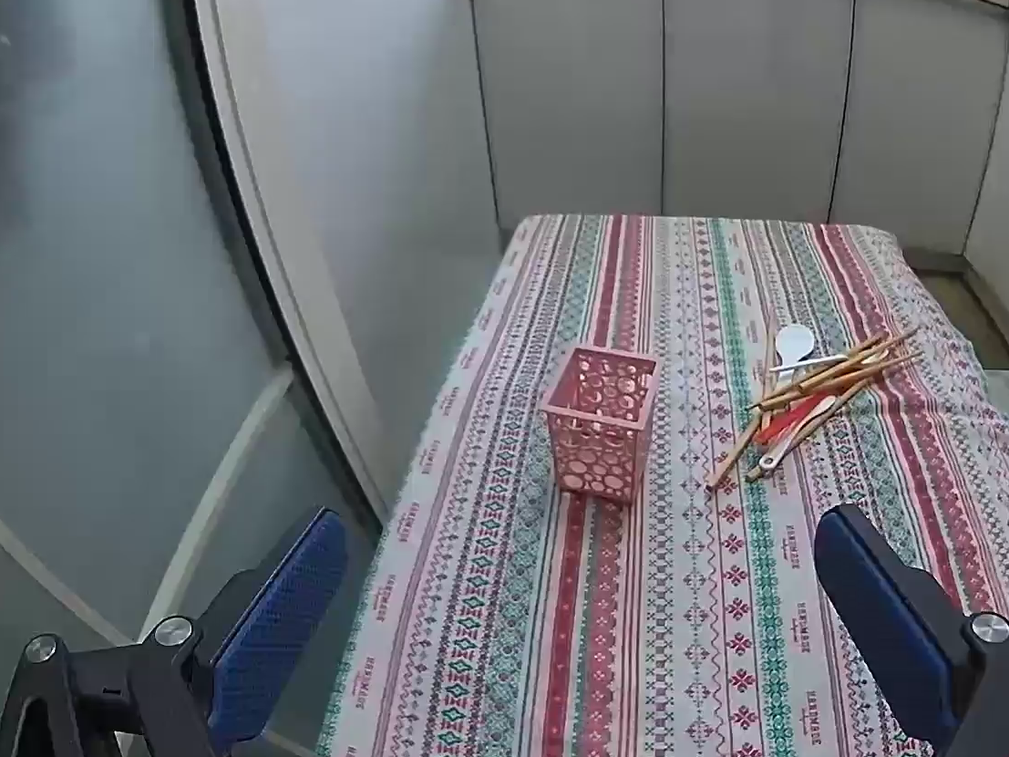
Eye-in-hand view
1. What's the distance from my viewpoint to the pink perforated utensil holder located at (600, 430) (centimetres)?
39.6
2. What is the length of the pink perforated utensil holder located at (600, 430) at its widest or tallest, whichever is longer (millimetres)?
121
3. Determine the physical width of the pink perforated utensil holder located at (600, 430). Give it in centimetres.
7.4
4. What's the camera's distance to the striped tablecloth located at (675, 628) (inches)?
14.1
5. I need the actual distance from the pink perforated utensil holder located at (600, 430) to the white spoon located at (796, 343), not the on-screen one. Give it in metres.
0.306
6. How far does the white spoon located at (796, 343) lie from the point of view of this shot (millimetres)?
593
